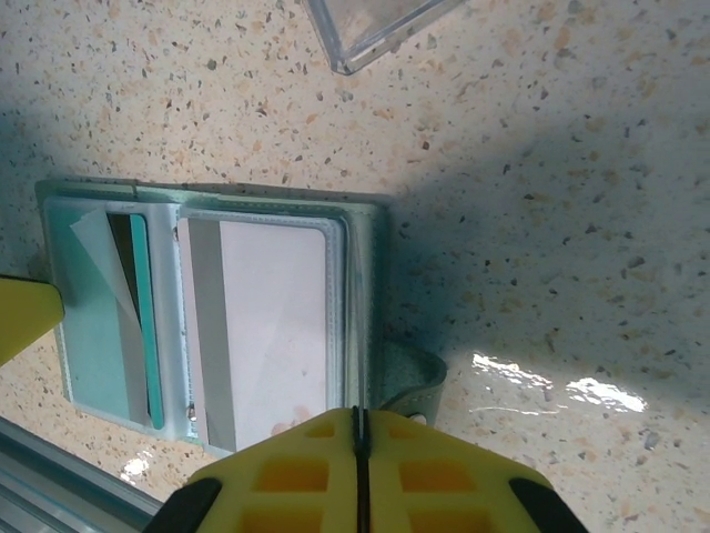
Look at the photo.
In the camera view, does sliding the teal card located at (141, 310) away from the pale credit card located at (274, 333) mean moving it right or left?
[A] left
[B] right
A
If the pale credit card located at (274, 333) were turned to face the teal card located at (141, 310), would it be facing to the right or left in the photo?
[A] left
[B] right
A
